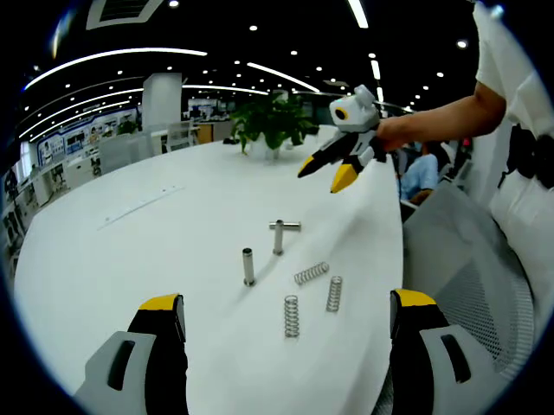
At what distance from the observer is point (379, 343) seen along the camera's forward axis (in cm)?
15.4

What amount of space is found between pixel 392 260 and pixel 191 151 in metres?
1.071

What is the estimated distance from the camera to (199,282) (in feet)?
0.731

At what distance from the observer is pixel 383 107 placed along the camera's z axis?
476.7 centimetres

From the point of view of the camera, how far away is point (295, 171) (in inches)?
26.52

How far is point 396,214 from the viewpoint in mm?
440

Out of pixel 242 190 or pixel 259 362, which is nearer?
pixel 259 362

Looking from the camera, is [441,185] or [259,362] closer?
[259,362]

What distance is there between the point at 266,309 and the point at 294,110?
71.8 centimetres

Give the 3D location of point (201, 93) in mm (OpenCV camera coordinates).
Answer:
(-2909, -4102, 5010)

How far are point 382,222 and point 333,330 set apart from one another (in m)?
0.307

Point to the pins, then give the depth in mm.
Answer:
(248,267), 212 mm

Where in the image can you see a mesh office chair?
[467, 260]

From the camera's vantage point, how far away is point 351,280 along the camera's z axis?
0.812 ft

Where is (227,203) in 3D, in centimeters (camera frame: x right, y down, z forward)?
(-13.6, -1.6, 42.5)

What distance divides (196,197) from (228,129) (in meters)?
5.046

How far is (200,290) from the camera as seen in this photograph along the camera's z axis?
0.689ft

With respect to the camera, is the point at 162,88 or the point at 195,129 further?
the point at 162,88

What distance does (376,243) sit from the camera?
329 mm
